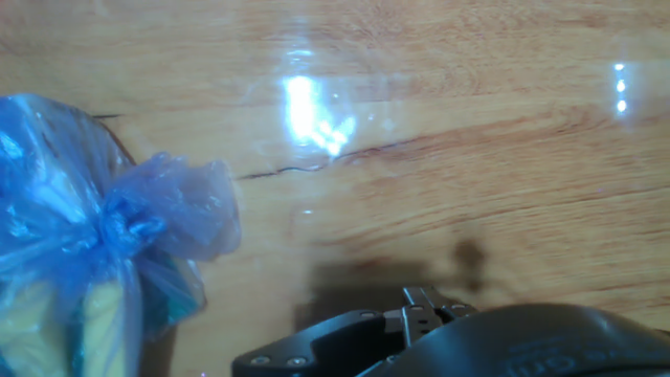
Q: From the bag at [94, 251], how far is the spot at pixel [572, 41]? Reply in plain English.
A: The segment joining the bag at [94, 251] and the spot at pixel [572, 41] has a length of 39.7cm.
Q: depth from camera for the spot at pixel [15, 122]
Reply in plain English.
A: The camera sees the spot at pixel [15, 122] at a depth of 29.3cm.
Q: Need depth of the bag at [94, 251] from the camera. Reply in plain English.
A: Seen from the camera, the bag at [94, 251] lies at a depth of 28.0cm.
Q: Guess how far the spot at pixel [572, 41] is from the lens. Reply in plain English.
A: The distance from the camera to the spot at pixel [572, 41] is 40.3cm.
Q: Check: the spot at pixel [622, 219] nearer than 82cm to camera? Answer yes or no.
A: Yes
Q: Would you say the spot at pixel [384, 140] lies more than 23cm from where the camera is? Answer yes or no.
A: Yes
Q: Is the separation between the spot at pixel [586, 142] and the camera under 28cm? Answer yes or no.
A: No
